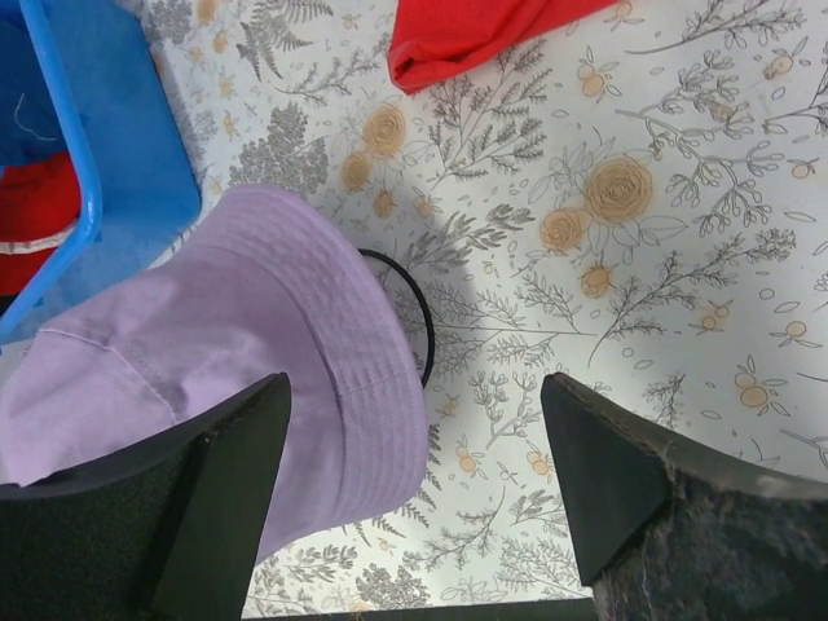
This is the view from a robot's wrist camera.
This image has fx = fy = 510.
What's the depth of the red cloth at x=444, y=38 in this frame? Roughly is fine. 32 centimeters
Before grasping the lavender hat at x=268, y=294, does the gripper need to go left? yes
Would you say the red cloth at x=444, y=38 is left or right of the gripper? right
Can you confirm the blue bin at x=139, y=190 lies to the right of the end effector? no
